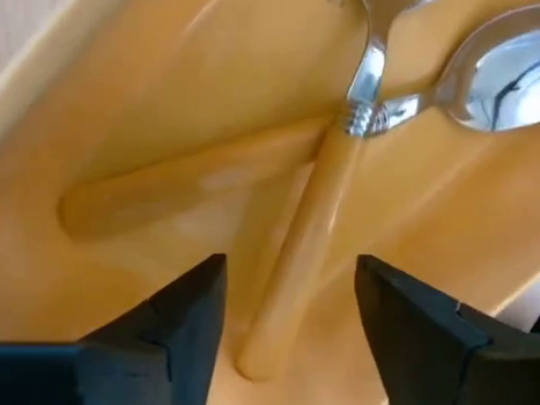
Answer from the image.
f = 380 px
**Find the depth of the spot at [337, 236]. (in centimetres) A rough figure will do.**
15 centimetres.

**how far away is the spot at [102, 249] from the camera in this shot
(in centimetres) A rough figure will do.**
12 centimetres.

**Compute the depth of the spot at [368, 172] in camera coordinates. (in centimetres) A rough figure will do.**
15 centimetres.

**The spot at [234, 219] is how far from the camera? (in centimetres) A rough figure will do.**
13 centimetres.

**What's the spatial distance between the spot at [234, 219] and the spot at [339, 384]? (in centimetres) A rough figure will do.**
7 centimetres.

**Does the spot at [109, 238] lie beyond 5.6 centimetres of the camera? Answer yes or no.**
Yes.

